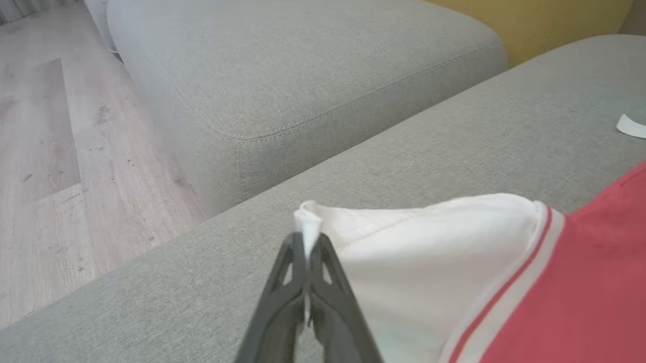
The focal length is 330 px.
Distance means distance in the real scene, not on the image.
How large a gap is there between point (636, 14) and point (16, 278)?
144.4 cm

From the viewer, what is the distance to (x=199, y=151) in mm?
455

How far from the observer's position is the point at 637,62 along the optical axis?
0.413 meters

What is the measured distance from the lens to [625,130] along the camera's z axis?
28.8 cm

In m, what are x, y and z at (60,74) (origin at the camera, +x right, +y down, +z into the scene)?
(-1.225, -0.504, 1.470)

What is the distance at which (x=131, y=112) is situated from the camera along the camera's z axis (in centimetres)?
114.8

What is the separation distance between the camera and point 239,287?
0.659 ft

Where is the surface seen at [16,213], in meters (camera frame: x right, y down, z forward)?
(-0.822, 0.081, 0.800)

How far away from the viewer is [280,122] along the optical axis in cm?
41.7

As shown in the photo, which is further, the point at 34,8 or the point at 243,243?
the point at 34,8

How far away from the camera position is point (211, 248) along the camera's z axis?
23.9 centimetres

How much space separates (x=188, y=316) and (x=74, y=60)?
193.3 centimetres

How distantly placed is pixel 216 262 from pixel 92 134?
1112 millimetres

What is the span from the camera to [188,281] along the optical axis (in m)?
0.212

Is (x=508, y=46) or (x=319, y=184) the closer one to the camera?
(x=319, y=184)

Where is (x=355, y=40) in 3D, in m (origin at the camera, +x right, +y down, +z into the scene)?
(0.050, -0.217, 0.527)

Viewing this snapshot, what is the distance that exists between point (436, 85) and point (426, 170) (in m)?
0.289

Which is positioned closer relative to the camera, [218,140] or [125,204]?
[218,140]

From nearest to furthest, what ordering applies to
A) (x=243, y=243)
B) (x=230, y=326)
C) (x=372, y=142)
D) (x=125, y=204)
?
(x=230, y=326)
(x=243, y=243)
(x=372, y=142)
(x=125, y=204)

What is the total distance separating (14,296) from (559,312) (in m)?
0.916

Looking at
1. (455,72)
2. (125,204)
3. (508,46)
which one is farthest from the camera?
(125,204)

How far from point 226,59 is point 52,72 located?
5.076 feet

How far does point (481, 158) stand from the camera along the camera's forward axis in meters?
0.277
